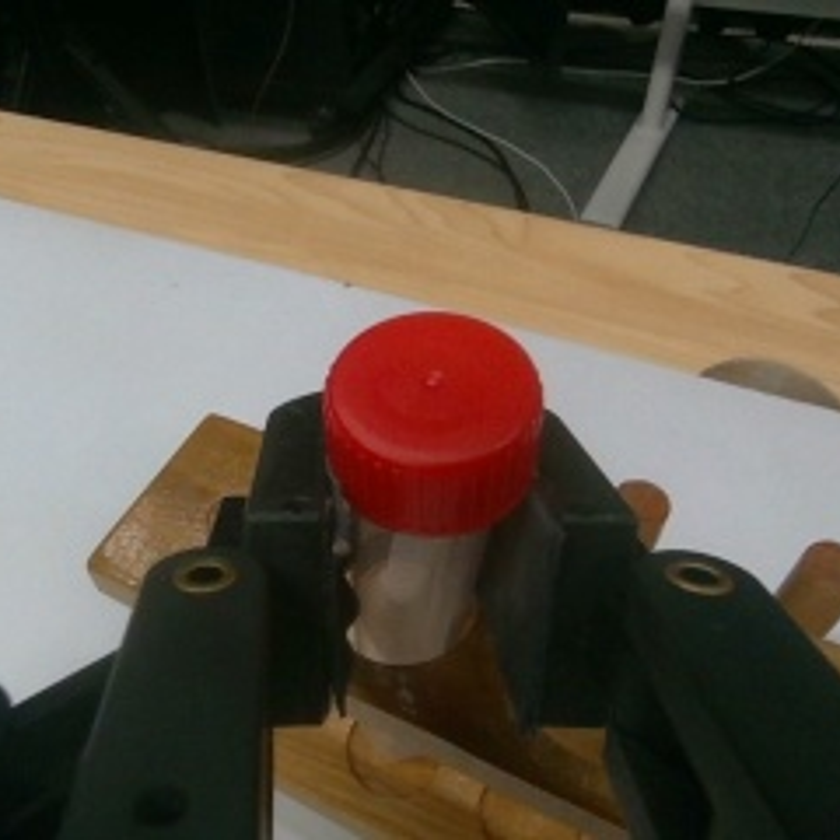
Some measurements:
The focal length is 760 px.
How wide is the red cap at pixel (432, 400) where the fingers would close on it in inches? 0.7in
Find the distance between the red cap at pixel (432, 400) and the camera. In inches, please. 2.4in
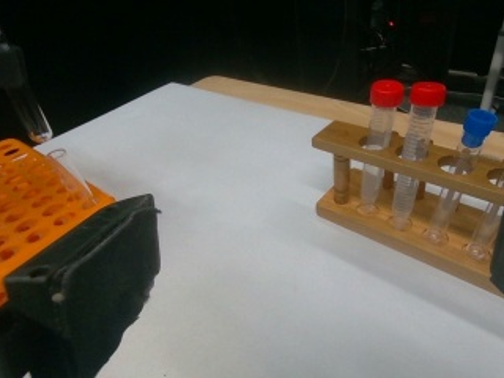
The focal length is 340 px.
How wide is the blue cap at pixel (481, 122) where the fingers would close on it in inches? 0.6in
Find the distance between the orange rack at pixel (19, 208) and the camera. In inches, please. 12.0in
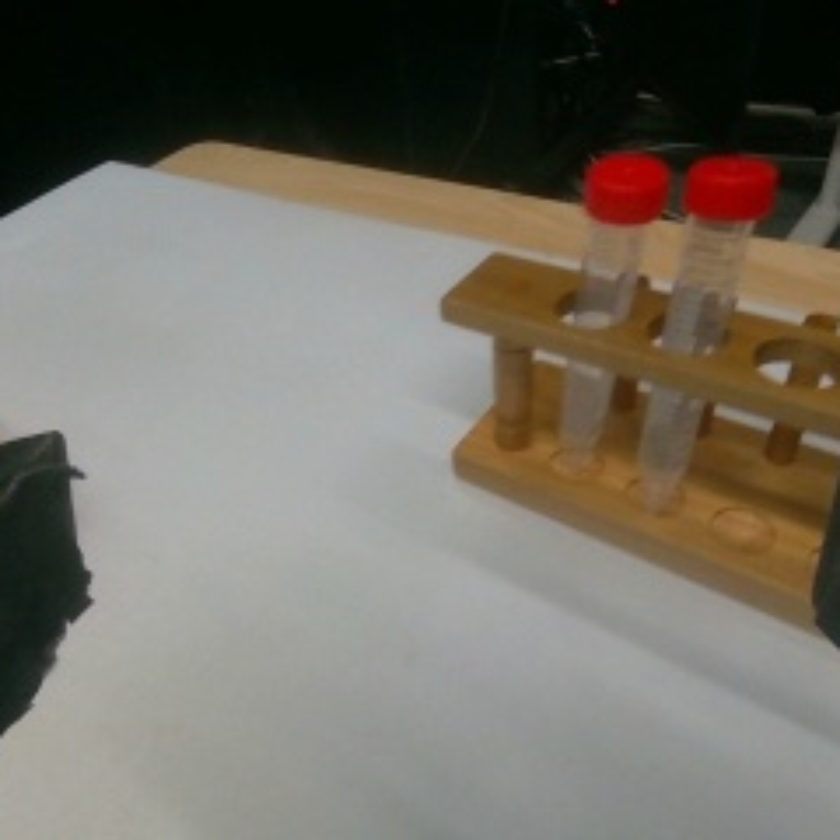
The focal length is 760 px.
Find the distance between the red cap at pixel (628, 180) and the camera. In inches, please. 7.7in
